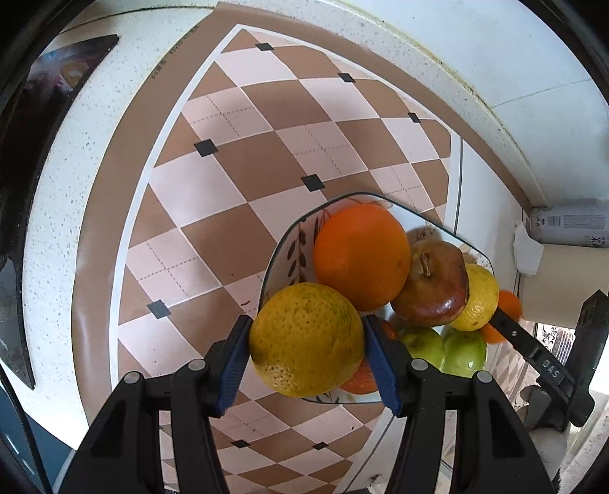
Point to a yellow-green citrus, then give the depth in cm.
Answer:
(306, 340), 8.6 cm

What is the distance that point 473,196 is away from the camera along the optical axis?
22.8cm

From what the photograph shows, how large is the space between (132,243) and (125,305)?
0.046 m

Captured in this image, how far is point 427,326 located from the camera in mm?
146

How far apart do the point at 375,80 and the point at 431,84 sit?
0.080 metres

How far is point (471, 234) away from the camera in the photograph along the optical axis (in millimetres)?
228

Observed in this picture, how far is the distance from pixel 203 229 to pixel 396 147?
0.181 m

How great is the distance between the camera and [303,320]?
90 mm

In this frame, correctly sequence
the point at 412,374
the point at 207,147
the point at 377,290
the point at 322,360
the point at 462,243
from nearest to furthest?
the point at 412,374 < the point at 322,360 < the point at 377,290 < the point at 207,147 < the point at 462,243

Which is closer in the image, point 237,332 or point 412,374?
point 412,374

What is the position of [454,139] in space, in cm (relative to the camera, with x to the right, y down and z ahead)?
(18.2, -14.5, 21.6)

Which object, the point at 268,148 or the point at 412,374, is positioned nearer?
the point at 412,374

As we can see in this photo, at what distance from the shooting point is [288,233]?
13.4cm

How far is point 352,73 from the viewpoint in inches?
6.76

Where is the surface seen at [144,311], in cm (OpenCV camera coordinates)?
(-11.7, 3.9, 13.6)

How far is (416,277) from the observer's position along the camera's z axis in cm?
14.0

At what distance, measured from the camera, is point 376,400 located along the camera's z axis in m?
0.165

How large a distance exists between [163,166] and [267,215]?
0.086 m
